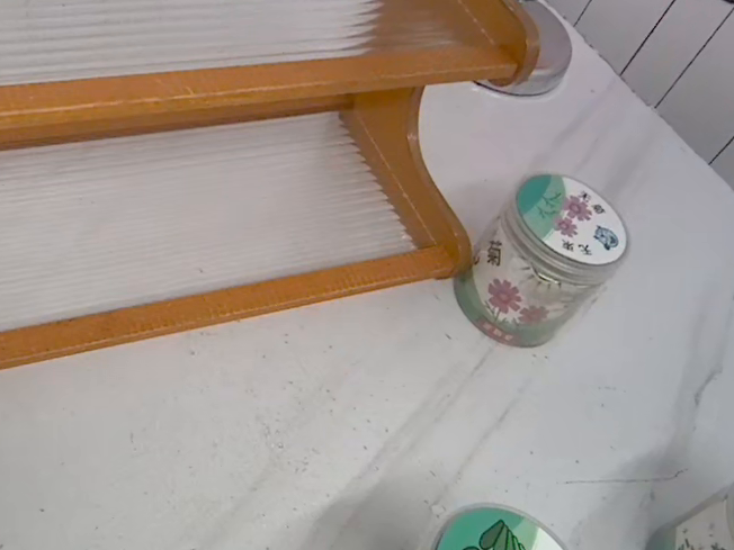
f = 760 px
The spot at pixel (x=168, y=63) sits 404mm from the camera.
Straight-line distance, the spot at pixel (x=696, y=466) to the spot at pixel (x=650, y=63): 460mm.
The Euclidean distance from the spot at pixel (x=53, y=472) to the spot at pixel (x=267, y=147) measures 299mm.
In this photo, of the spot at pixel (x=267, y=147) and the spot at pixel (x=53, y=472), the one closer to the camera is the spot at pixel (x=53, y=472).
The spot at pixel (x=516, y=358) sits 567mm from the camera.
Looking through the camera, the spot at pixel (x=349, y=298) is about 540mm away.
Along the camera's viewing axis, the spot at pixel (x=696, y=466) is 571mm out.
